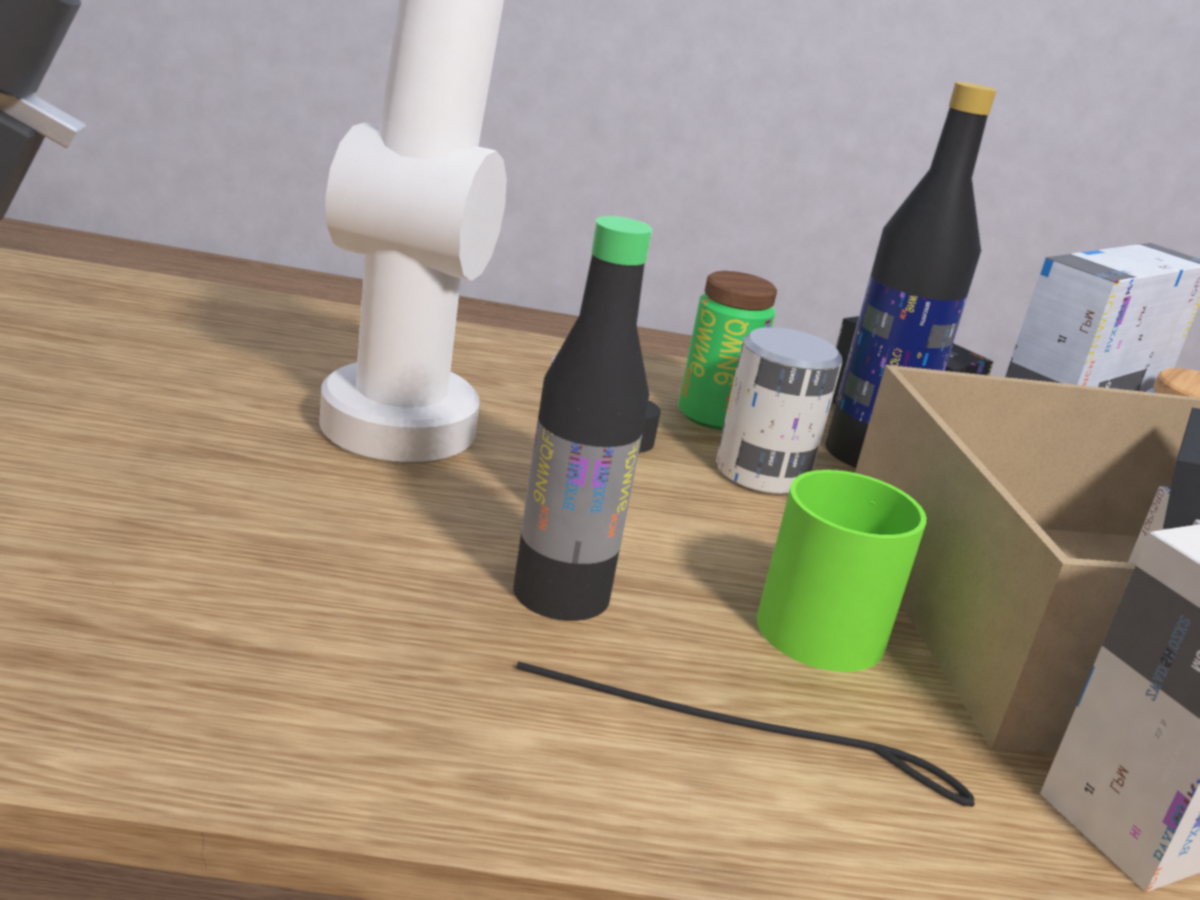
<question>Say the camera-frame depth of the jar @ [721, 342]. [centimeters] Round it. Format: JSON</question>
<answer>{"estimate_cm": 93}</answer>
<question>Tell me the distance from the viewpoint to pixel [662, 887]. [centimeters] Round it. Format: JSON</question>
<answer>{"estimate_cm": 51}</answer>
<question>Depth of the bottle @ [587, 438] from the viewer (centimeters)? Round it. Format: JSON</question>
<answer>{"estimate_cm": 63}</answer>
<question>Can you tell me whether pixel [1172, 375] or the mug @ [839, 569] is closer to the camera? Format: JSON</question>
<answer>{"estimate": "mug @ [839, 569]"}</answer>
